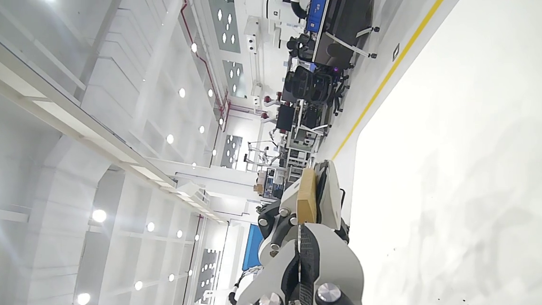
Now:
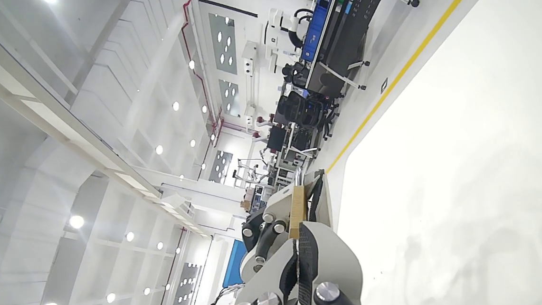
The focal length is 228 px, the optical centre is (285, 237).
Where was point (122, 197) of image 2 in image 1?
[139, 189]
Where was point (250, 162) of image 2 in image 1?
[260, 145]
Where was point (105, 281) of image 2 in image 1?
[131, 270]
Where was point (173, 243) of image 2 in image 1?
[192, 230]
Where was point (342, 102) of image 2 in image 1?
[352, 73]
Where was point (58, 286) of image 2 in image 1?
[89, 277]
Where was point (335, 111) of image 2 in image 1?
[344, 83]
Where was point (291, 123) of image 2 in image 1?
[300, 100]
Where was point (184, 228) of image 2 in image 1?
[201, 216]
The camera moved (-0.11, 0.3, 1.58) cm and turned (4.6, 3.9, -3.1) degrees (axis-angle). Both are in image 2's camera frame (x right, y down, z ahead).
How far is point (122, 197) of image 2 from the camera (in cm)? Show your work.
Same point in image 1: (139, 189)
Lens distortion: too large to triangulate
Estimated depth ≈ 383.1 cm
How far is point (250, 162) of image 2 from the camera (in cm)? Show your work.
Same point in image 1: (260, 145)
Lens distortion: small
With the camera's turn undone = (260, 145) rotated by (-4.6, -3.9, 3.1) degrees = (250, 163)
Disparity in y = 163 - 162 = 1 px, too small to triangulate
Estimated depth ≈ 596.1 cm
